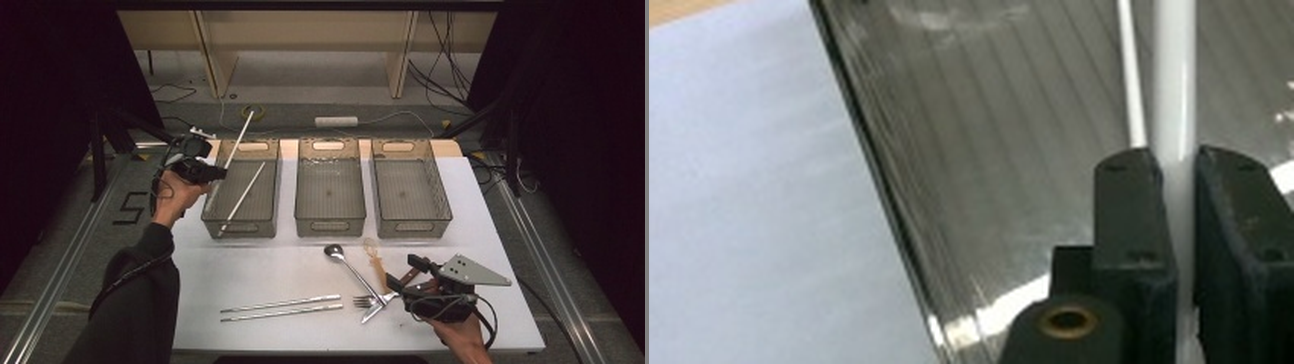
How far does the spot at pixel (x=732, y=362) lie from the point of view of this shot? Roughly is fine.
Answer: Somewhere near 24 centimeters.
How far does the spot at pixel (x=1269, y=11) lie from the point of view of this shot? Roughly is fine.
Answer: Somewhere near 24 centimeters.
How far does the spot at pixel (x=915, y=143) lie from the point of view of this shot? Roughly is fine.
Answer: Somewhere near 26 centimeters.
